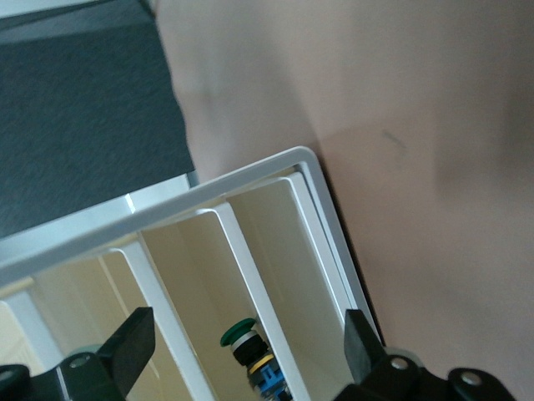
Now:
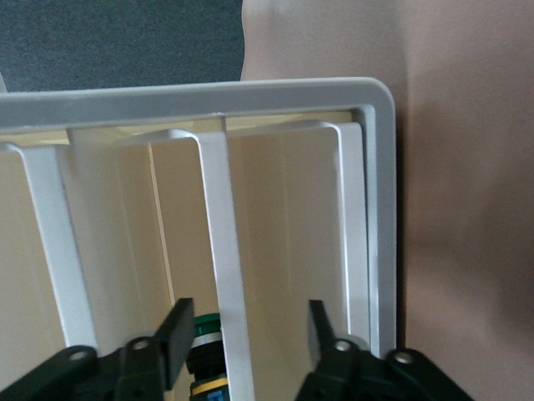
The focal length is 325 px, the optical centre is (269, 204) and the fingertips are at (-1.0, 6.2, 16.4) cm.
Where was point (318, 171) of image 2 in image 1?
[283, 205]
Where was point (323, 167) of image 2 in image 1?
[285, 202]
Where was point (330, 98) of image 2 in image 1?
[280, 165]
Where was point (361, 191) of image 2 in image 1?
[313, 209]
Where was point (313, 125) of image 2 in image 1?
[273, 180]
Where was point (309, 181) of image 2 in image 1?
[279, 212]
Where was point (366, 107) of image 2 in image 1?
[301, 162]
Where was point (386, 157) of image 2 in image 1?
[321, 186]
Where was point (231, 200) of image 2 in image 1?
[243, 239]
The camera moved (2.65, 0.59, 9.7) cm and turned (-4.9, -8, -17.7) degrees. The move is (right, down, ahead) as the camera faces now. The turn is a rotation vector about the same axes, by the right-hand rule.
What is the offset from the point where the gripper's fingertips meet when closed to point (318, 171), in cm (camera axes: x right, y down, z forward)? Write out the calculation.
Same point in image 1: (283, 205)
Lens distortion: small
Corrected for the turn = (283, 205) rotated by (4.9, 8, 17.7) degrees = (332, 189)
Shift in y = 189 − 171 = 18 px
Pixels from centre = 189 − 204 = -15 px
Depth = (focal length × move down − pixels from centre × move ahead) / shift = (325 × 0.59 − (-15) × 9.7) / 18 = (191.75 − (-145.5)) / 18 = 337.25 / 18 = 18.7 cm
Right of the camera = (x − centre x) × depth / focal length = (318 − 269) × 18.7 / 325 = 2.8 cm
Down from the camera = (y − centre y) × depth / focal length = (171 − 204) × 18.7 / 325 = -1.9 cm
Offset = (right, down, depth) − fingertips = (2.8, -1.9, 18.7) − (-1.0, 6.2, 16.4) = (3.8, -8.1, 2.3) cm
Would closing now pinch that exact spot? no
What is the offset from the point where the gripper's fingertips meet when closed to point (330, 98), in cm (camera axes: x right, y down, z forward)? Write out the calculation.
Same point in image 1: (280, 165)
Lens distortion: small
Corrected for the turn = (280, 165) rotated by (4.9, 8, 17.7) degrees = (342, 148)
Shift in y = 148 − 98 = 50 px
Pixels from centre = 148 − 204 = -56 px
Depth = (focal length × move down − pixels from centre × move ahead) / shift = (325 × 0.59 − (-56) × 9.7) / 50 = (191.75 − (-543.2)) / 50 = 734.95 / 50 = 14.7 cm
Right of the camera = (x − centre x) × depth / focal length = (330 − 269) × 14.7 / 325 = 2.8 cm
Down from the camera = (y − centre y) × depth / focal length = (98 − 204) × 14.7 / 325 = -4.8 cm
Offset = (right, down, depth) − fingertips = (2.8, -4.8, 14.7) − (-1.0, 6.2, 16.4) = (3.8, -11.0, -1.7) cm
Would closing now pinch that exact spot? no
